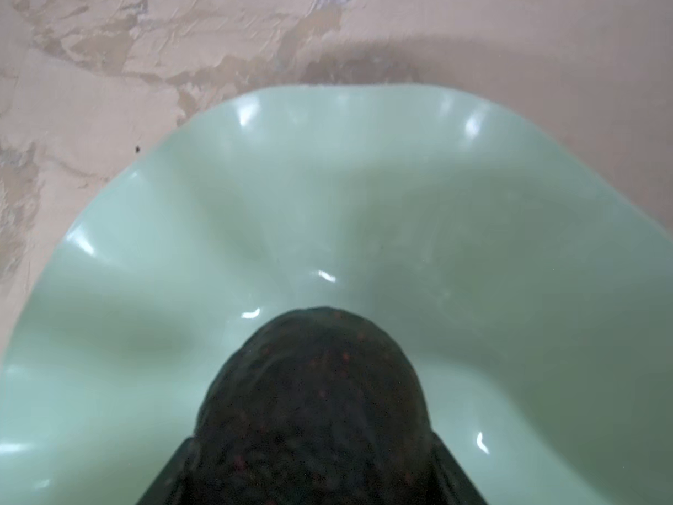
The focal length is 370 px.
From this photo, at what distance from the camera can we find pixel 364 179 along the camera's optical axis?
0.453ft

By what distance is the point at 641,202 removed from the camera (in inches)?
6.48

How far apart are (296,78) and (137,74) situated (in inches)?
3.73

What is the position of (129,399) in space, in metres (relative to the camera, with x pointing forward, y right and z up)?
(0.150, -0.087, -0.058)

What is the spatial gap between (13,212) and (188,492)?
216mm

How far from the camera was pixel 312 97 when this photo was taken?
122mm

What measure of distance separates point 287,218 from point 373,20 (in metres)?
0.111

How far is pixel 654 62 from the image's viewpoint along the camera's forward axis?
17.2 centimetres

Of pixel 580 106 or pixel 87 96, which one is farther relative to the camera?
pixel 87 96

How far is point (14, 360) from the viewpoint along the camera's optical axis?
120 mm

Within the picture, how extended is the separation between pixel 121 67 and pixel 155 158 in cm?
12.3

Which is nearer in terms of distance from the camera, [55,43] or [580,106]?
[580,106]

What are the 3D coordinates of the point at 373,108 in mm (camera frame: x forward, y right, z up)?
(122, 12, 44)

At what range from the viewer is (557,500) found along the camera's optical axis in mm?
131

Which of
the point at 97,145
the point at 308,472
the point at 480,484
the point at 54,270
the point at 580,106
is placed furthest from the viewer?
the point at 97,145

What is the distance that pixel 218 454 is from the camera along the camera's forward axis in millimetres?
70

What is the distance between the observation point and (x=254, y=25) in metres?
0.198

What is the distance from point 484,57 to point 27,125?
0.257 metres

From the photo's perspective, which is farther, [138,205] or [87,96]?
[87,96]

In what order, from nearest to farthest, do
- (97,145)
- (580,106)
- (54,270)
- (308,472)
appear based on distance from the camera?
(308,472) → (54,270) → (580,106) → (97,145)

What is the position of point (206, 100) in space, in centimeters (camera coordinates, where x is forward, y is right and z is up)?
(19.6, -7.1, 7.8)

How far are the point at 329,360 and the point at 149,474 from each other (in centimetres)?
12.9

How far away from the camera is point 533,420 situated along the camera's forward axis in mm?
140
